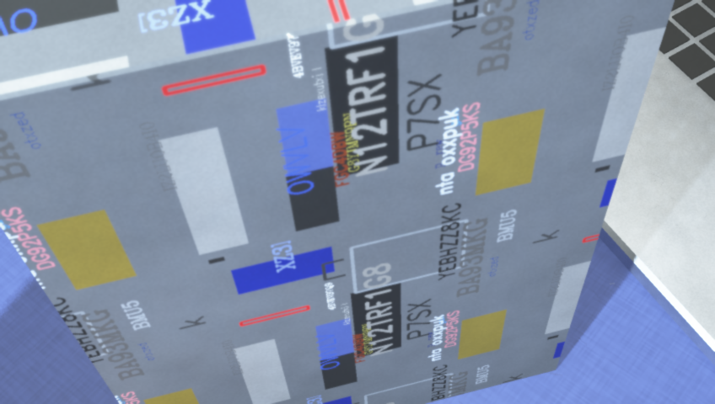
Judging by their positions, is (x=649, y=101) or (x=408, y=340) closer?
(x=408, y=340)

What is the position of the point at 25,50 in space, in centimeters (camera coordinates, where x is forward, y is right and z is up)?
(19.3, -6.6, 3.0)

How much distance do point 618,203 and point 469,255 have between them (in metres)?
0.149

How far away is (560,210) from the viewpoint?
0.912ft

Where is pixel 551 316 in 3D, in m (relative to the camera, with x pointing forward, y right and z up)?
(0.338, 0.068, -0.040)

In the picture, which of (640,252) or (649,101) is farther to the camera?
(649,101)

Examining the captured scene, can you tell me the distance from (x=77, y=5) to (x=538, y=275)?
0.172 m

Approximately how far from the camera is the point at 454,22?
0.659 ft

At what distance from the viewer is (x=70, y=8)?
19.9cm

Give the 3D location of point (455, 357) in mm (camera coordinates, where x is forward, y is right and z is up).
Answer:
(347, 35, -56)

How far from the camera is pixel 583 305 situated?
399 millimetres

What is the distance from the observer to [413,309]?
30.7cm

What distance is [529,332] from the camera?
1.134 ft

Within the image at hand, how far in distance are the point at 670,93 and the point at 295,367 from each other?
0.757 ft

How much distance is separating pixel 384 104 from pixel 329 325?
4.11 inches

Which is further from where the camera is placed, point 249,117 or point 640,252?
point 640,252

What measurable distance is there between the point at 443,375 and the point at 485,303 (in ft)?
0.176

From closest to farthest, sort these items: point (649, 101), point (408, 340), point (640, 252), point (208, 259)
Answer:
point (208, 259)
point (408, 340)
point (640, 252)
point (649, 101)

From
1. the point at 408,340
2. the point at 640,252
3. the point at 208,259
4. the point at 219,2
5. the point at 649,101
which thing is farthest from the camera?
the point at 649,101

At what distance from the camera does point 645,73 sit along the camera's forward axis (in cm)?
23.3

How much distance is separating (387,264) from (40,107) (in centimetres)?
11.9

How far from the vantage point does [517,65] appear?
0.218 metres

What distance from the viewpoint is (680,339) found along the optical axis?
15.32 inches
